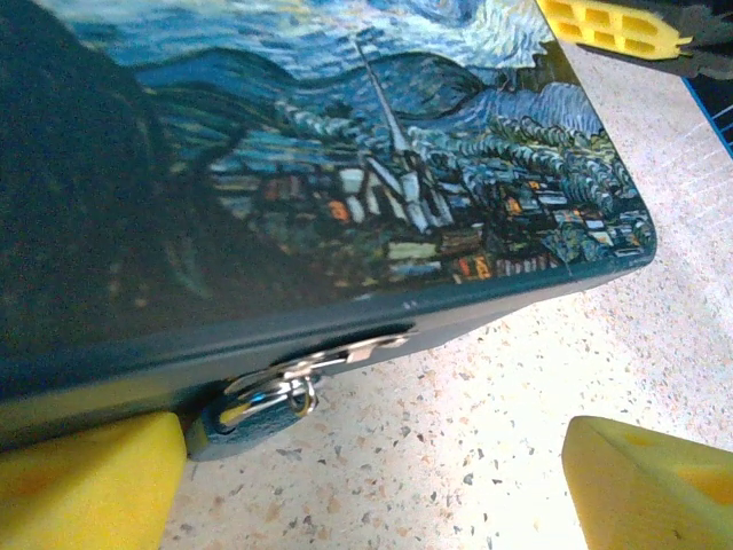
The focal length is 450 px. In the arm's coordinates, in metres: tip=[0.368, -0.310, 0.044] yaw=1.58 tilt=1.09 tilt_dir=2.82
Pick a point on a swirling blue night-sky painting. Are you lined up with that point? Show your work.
Swirling blue night-sky painting: pixel (378, 172)
Where the gripper would land, going straight down: (309, 455)
Gap right in the picture ≈ -0.026 m (as if seen from straight overhead; perspective puts the point's pixel right of the landing spot)
Gap up in the picture ≈ 0.025 m
Picture right, in the arm's axes = (cos(yaw), sin(yaw)) = (cos(1.58), sin(1.58)) = (-0.009, 1.000)
Picture up, in the arm's axes = (-sin(yaw), cos(yaw)) = (-1.000, -0.009)
Move = gap right × picture right + gap up × picture up = -0.026 × (-0.009, 1.000) + 0.025 × (-1.000, -0.009) = (-0.025, -0.026) m
Goal = tip + move = (0.368, -0.310) + (-0.025, -0.026) = (0.343, -0.336) m
Length of the move = √((-0.025)² + (-0.026)²) = 0.036 m
Lined up (within 0.02 m)? 0.036 ≥ 0.02, so no
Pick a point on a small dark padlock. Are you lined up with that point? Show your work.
Small dark padlock: pixel (235, 424)
Where the gripper would land, going straight down: (309, 455)
Gap right in the picture ≈ -0.028 m
Gap up in the picture ≈ -0.001 m
Picture right, in the arm's axes = (cos(yaw), sin(yaw)) = (cos(1.58), sin(1.58)) = (-0.009, 1.000)
Picture up, in the arm's axes = (-sin(yaw), cos(yaw)) = (-1.000, -0.009)
Move = gap right × picture right + gap up × picture up = -0.028 × (-0.009, 1.000) + (-0.001) × (-1.000, -0.009) = (0.001, -0.028) m
Goal = tip + move = (0.368, -0.310) + (0.001, -0.028) = (0.369, -0.338) m
Length of the move = √(0.001² + (-0.028)²) = 0.028 m
Lined up (within 0.02 m)? 0.028 ≥ 0.02, so no
